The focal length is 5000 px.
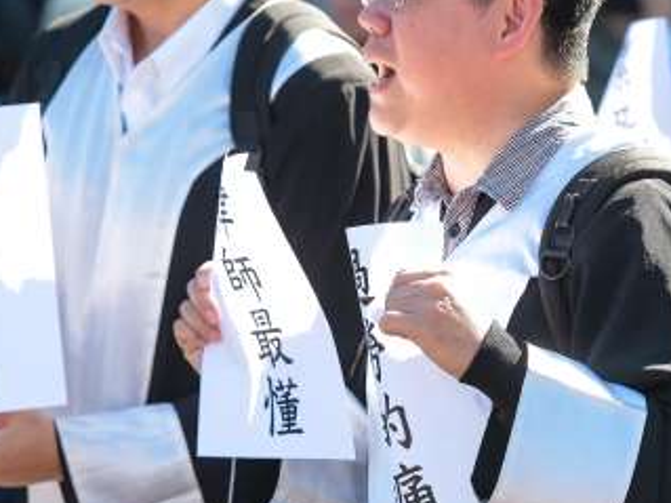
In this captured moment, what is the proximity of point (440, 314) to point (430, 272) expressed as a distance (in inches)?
4.3

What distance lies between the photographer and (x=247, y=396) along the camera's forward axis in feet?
21.8

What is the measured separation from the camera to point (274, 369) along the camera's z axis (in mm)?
6616

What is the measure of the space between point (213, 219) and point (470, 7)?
1.44 m

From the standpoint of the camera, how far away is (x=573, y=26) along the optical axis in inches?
243

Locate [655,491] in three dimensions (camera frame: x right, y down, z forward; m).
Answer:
(0.35, 0.26, 5.44)

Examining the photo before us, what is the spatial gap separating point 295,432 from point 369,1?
2.11 ft

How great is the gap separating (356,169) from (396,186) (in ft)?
0.91

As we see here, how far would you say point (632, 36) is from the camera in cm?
897

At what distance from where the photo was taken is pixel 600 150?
19.5 ft

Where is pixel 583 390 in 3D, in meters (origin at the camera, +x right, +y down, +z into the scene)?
(0.27, 0.15, 5.43)

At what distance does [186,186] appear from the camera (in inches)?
293

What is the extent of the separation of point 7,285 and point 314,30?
28.4 inches

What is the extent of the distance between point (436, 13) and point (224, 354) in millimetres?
853

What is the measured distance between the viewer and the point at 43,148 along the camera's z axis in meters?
7.62

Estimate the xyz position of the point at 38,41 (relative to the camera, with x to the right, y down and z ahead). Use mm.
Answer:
(-495, -351, 8369)

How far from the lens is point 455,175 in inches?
246

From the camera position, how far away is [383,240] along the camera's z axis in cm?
602
